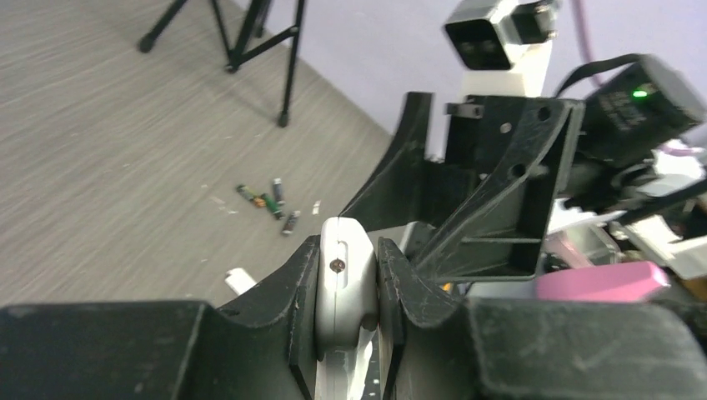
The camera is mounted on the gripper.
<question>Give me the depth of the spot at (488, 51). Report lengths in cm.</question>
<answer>22.8 cm</answer>
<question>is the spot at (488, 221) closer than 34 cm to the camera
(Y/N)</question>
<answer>Y</answer>
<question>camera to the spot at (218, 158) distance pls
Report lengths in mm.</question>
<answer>507 mm</answer>
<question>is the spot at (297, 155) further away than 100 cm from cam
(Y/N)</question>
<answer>N</answer>
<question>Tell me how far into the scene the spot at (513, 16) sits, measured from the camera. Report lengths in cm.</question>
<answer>20.8 cm</answer>
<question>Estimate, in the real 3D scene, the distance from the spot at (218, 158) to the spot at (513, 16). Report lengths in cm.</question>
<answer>41.6 cm</answer>
